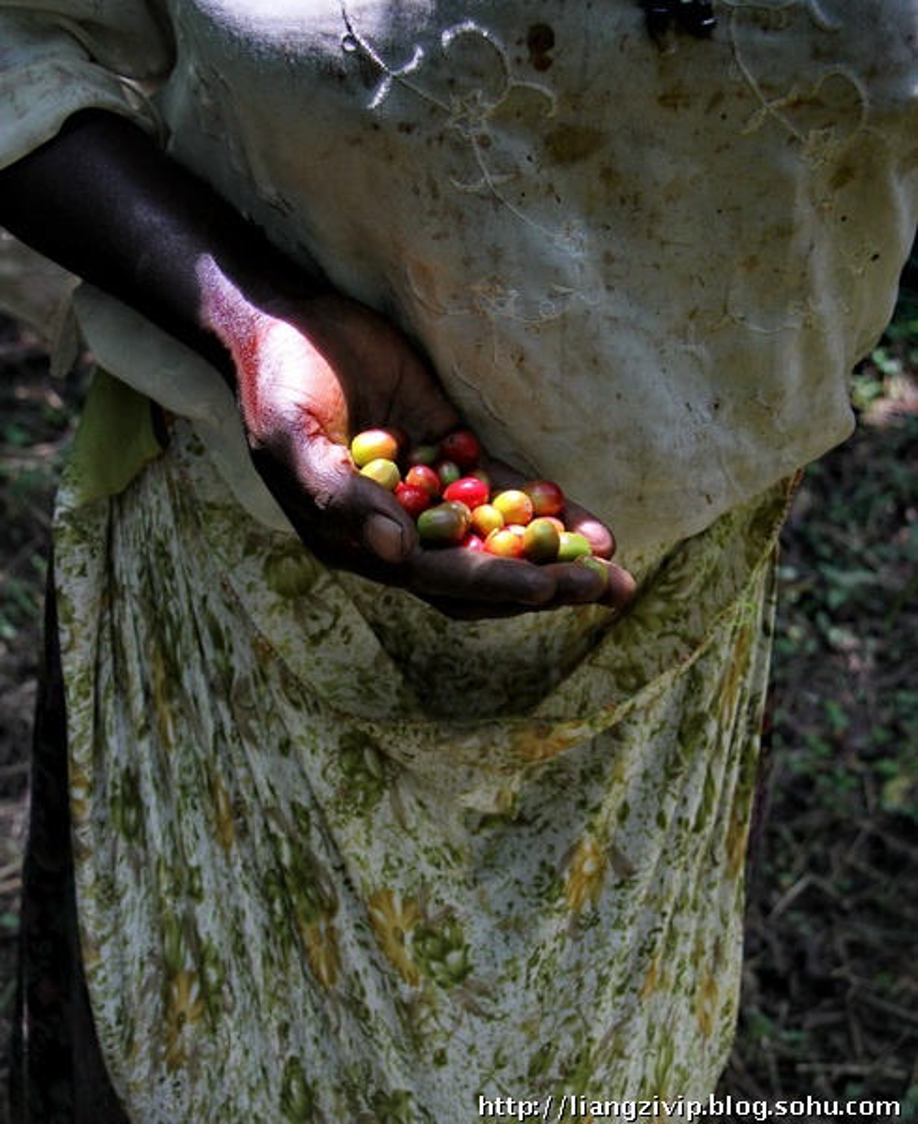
From the camera's point of view, is the point at (x=488, y=272) or the point at (x=660, y=621) farther away? point at (x=660, y=621)
the depth at the floral patterned skirt (mm)? Leave out the unit. 1020
I'd like to know the distance between the point at (x=488, y=272) and the floral patterned skirt at (x=399, y=821). (Unit: mm) Leave out the unit. 265
The point at (x=660, y=621) is how far from the point at (x=302, y=930) (mm)? Leave out the unit. 218
What's the range from the camera to the point at (x=302, y=930) (mm)? Leave out the unit. 1051
Depth estimate for the point at (x=714, y=313), please. (Unit: mm) Leave out the unit. 913
